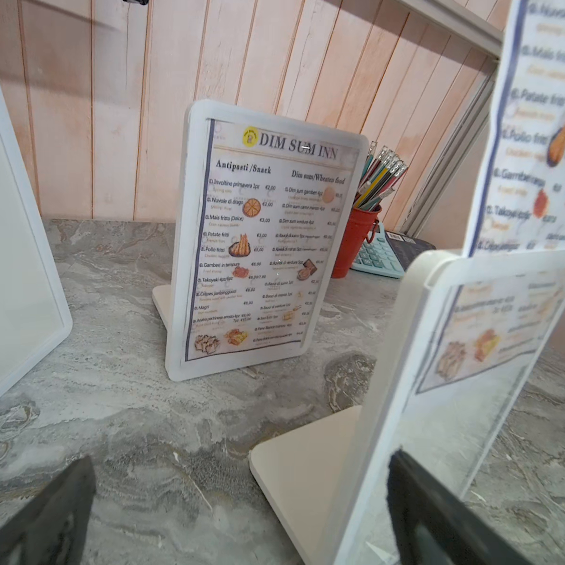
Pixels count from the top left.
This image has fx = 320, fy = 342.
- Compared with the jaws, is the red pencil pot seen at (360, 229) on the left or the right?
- right
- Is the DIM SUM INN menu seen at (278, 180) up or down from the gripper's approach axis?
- up
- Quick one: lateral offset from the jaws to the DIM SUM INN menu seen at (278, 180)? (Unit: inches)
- right: 1.2 in
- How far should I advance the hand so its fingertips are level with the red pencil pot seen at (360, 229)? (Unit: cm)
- around 40.2 cm
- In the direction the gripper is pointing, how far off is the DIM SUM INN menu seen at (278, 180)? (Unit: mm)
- around 203 mm
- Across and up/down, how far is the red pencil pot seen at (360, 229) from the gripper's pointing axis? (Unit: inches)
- right: 7.1 in and down: 2.2 in
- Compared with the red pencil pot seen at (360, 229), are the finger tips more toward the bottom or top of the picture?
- bottom
